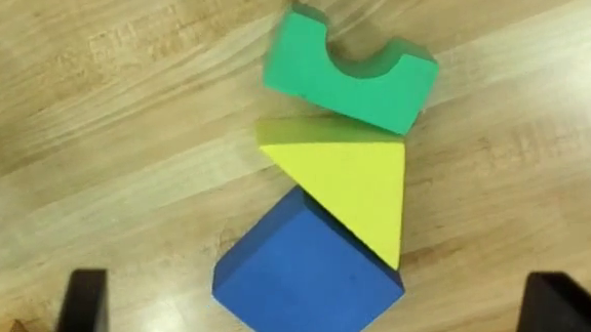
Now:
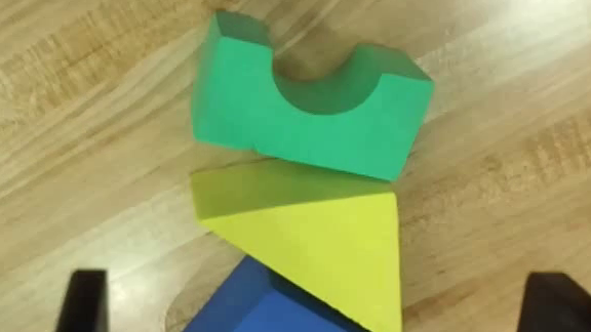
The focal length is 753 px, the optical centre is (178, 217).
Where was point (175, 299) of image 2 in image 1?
[229, 221]
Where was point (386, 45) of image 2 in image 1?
[412, 41]
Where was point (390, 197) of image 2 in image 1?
[399, 147]
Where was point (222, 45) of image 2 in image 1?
[290, 18]
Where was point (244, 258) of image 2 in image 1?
[286, 193]
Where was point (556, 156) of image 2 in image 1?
[534, 144]
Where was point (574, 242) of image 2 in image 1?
[545, 217]
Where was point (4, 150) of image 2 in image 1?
[123, 85]
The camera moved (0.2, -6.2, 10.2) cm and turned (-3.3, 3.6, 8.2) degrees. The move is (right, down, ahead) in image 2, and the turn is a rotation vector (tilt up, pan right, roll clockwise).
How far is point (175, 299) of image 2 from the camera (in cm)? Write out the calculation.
In image 1: (229, 221)
Lens distortion: small
With the camera's turn undone = (229, 221) rotated by (3.3, -3.6, -8.2) degrees = (179, 174)
Shift in y = 174 - 299 = -125 px
Pixels from centre = 174 - 217 = -43 px
Depth = (focal length × move down - pixels from centre × move ahead) / shift = (753 × (-6.2) - (-43) × 10.2) / (-125) = (-4668.6 - (-438.6)) / (-125) = -4230 / (-125) = 33.8 cm
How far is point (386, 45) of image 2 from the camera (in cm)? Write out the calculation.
In image 1: (412, 41)
Lens distortion: small
With the camera's turn undone = (412, 41) rotated by (3.3, -3.6, -8.2) degrees = (334, -30)
Shift in y = -30 - 45 = -75 px
Pixels from centre = -30 - 217 = -247 px
Depth = (focal length × move down - pixels from centre × move ahead) / shift = (753 × (-6.2) - (-247) × 10.2) / (-75) = (-4668.6 - (-2519.4)) / (-75) = -2149.2 / (-75) = 28.7 cm
